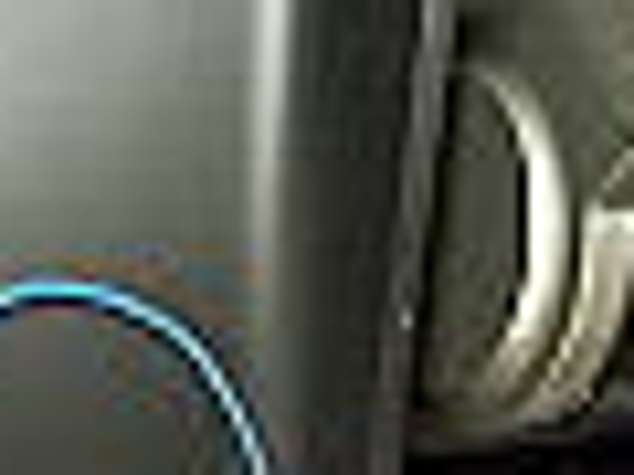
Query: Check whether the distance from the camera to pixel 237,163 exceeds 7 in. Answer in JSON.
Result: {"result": true}
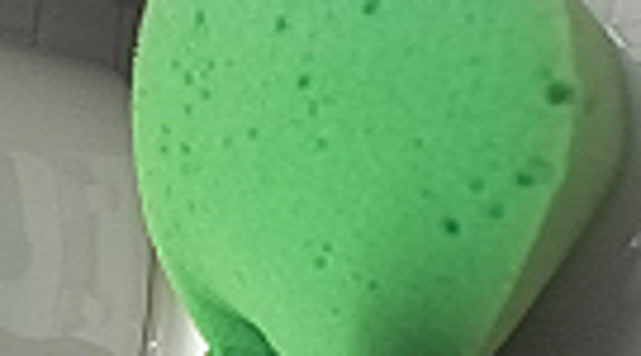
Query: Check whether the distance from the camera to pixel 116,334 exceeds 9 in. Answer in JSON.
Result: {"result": true}
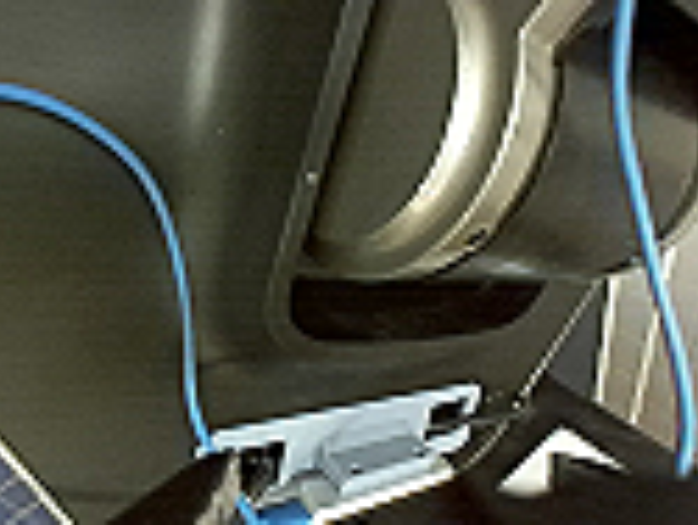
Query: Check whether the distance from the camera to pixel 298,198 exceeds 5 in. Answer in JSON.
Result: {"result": true}
